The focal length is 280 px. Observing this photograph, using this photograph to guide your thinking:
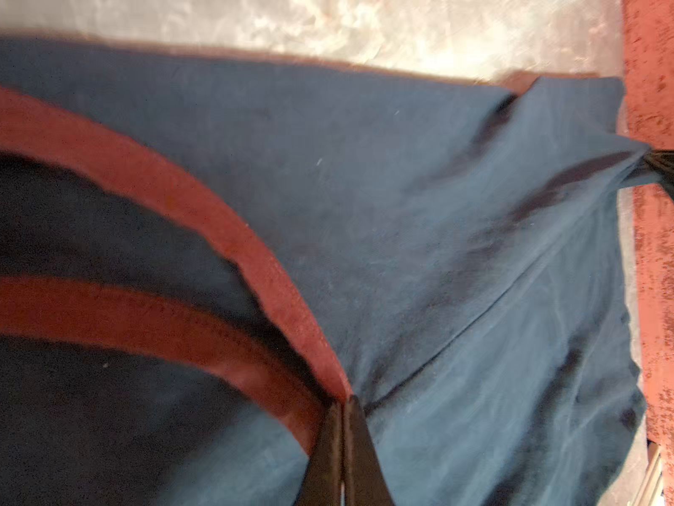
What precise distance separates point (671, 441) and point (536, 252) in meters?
0.569

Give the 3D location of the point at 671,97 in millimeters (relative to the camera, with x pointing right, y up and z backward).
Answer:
(506, 220, -413)

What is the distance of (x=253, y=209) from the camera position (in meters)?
0.102

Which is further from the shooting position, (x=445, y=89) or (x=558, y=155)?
(x=558, y=155)

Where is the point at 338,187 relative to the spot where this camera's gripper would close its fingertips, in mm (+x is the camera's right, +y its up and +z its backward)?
(-2, 75, -21)

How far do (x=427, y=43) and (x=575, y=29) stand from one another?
26.5 centimetres

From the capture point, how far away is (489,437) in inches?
6.18

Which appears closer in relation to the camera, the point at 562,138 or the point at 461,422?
the point at 461,422

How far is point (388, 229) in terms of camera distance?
12.5 centimetres

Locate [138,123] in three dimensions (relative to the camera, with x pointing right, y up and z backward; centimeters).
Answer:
(-6.1, 3.7, -8.8)

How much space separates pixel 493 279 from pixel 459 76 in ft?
0.395

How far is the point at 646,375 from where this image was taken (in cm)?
45.5

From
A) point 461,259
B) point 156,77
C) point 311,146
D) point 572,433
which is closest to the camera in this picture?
point 156,77

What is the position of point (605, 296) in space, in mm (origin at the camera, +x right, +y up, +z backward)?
(281, -42, -288)

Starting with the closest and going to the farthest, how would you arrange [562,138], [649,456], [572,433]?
[572,433] < [562,138] < [649,456]

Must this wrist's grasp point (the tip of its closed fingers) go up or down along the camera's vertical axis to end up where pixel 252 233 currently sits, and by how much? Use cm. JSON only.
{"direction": "up", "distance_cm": 5.6}

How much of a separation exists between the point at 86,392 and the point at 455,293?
0.140 m

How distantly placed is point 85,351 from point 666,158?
0.500m

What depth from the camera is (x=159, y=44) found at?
92 mm

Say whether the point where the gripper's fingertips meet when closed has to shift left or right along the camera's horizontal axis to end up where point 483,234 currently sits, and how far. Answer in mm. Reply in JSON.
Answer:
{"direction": "right", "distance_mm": 79}

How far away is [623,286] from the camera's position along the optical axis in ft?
1.132

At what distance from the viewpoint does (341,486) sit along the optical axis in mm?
66

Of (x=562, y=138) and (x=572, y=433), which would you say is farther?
(x=562, y=138)

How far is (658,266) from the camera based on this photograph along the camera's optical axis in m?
0.431

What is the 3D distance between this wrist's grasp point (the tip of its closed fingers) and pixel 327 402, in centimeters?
1.4

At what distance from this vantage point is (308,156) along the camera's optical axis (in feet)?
0.370

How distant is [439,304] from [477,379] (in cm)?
5.3
